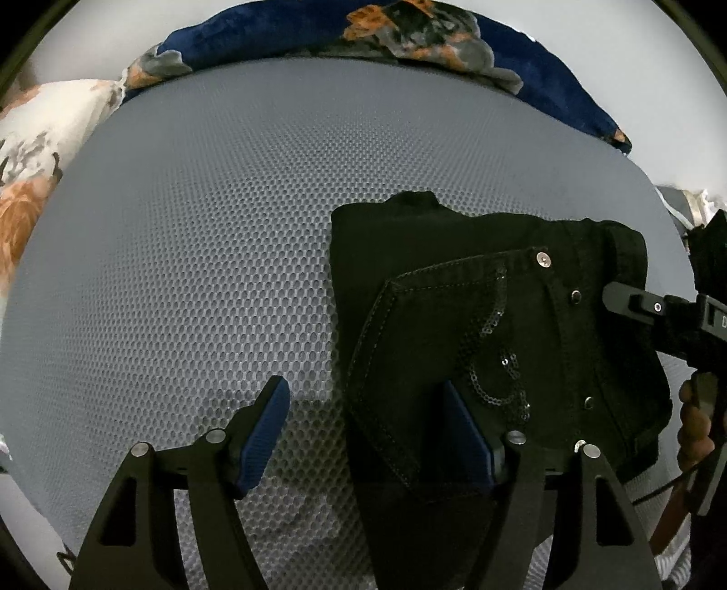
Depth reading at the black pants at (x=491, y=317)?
about 5.1 inches
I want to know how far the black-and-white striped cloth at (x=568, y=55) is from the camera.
not visible
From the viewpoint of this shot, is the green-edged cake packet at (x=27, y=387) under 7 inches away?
no green-edged cake packet visible
